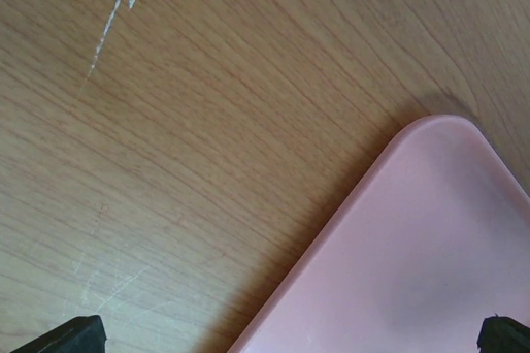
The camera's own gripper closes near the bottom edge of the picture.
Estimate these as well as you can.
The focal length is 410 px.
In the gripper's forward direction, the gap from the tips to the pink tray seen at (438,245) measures 12.7cm.
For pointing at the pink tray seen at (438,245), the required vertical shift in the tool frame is down.
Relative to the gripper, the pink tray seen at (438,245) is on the right.
